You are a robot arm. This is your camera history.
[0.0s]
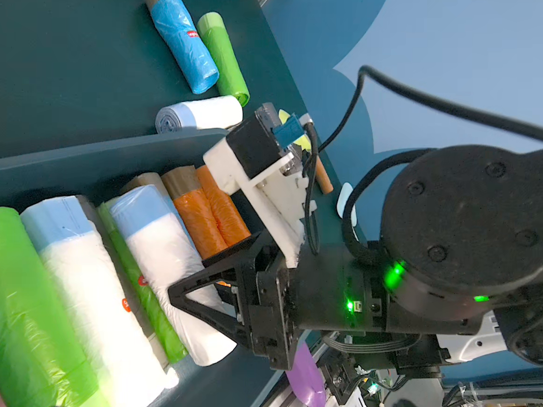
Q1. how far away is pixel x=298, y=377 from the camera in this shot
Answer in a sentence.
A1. Seen from the camera, pixel x=298, y=377 lies at a depth of 39.3 cm.

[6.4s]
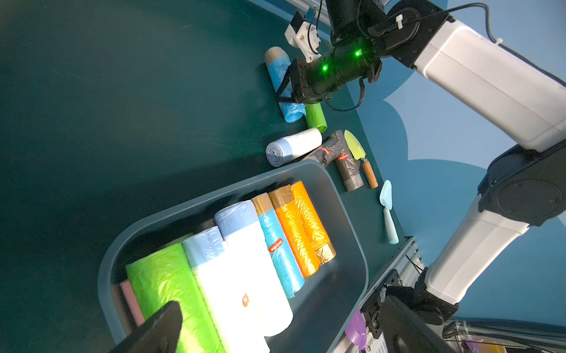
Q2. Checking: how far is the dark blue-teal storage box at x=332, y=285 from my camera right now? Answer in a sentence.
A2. The distance between the lens and the dark blue-teal storage box at x=332, y=285 is 38.5 cm.

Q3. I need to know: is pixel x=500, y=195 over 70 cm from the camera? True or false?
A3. False.

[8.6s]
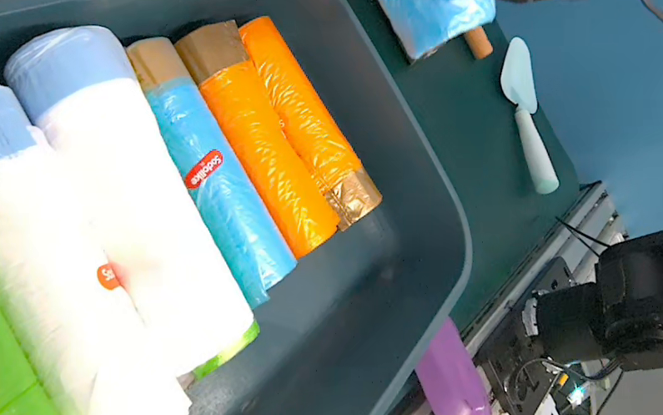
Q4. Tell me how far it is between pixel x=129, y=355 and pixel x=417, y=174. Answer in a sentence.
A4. The direct distance between pixel x=129, y=355 and pixel x=417, y=174 works out to 25.0 cm.

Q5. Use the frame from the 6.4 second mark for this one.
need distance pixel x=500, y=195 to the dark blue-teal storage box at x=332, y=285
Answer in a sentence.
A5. The distance from pixel x=500, y=195 to the dark blue-teal storage box at x=332, y=285 is 28.2 cm.

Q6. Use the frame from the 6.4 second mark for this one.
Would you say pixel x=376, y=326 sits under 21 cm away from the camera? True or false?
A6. False.

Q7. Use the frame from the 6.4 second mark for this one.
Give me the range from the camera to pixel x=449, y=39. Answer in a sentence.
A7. The picture puts pixel x=449, y=39 at a depth of 23.8 cm.

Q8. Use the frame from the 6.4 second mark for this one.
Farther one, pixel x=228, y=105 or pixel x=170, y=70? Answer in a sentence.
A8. When pixel x=228, y=105 and pixel x=170, y=70 are compared by camera distance, the farther is pixel x=228, y=105.

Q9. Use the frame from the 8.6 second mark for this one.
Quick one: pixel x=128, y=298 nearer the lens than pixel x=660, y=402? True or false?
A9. True.

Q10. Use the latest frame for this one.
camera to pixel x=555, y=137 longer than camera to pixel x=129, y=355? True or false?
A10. True.

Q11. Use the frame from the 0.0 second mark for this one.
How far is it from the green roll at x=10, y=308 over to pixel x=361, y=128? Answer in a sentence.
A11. In the real scene, the green roll at x=10, y=308 and pixel x=361, y=128 are separated by 74.4 cm, point to point.

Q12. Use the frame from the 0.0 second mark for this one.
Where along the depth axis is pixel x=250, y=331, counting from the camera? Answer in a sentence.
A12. Pixel x=250, y=331 sits 20.6 cm from the camera.

